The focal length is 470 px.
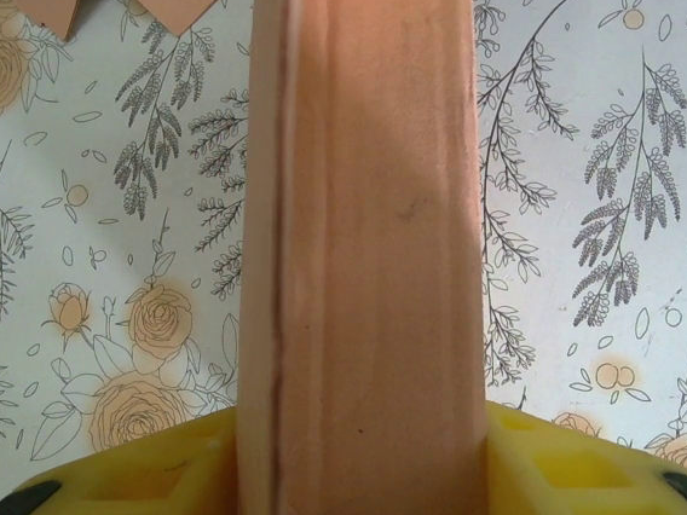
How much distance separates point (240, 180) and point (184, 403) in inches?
3.54

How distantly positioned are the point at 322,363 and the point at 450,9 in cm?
6.3

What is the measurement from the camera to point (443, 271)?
0.073 m

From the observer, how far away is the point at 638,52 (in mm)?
183

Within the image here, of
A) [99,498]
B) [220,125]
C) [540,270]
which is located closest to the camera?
[99,498]

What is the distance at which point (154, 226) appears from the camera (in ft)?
0.632

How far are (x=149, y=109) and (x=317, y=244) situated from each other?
16.4cm

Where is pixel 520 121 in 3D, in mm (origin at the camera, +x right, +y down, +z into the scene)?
(70, -54, 183)

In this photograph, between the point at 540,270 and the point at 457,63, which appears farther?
the point at 540,270

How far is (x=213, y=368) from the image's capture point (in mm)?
182

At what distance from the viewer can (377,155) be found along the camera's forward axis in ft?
0.244

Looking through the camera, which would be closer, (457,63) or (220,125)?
(457,63)

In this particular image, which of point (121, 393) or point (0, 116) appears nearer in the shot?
point (121, 393)

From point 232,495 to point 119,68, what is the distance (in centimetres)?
19.4

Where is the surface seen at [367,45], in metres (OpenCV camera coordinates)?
(0.004, -0.035, 0.077)

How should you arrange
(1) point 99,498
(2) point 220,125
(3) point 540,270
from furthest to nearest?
(2) point 220,125 → (3) point 540,270 → (1) point 99,498

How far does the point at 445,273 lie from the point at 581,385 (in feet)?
0.411

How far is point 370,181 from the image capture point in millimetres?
74

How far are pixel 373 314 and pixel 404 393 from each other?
0.041 feet

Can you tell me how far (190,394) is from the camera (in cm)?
18.2

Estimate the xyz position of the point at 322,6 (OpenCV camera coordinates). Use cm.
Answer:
(-0.3, -4.1, 7.7)

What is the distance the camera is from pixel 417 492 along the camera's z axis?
0.068 m

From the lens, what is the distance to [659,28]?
183mm
